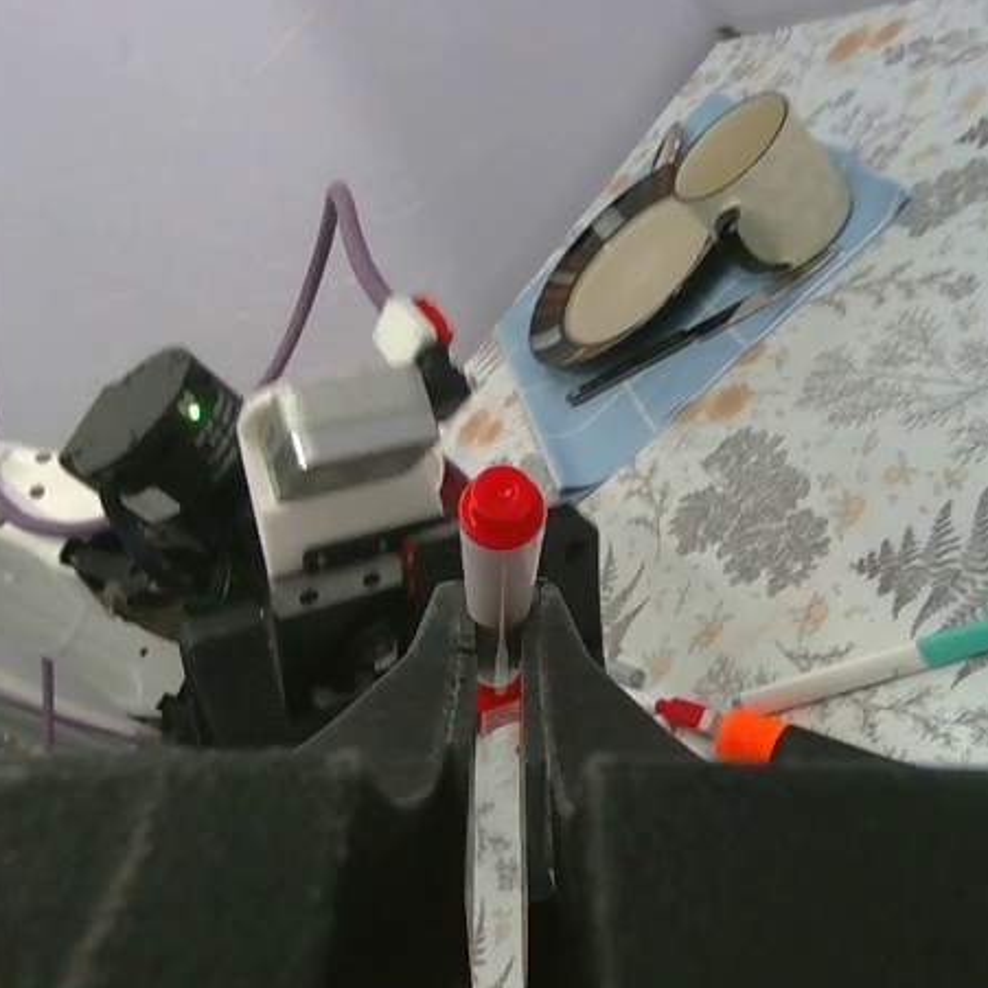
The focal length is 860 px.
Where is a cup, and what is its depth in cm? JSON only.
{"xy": [759, 180], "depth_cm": 52.4}
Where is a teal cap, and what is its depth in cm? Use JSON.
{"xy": [982, 636], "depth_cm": 34.2}
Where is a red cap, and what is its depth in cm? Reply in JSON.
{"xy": [500, 504], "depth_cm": 10.1}
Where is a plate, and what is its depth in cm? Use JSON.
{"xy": [640, 250], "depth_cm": 73.5}
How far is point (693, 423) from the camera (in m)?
0.571
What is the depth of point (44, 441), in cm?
83.8
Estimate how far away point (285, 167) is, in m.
0.832
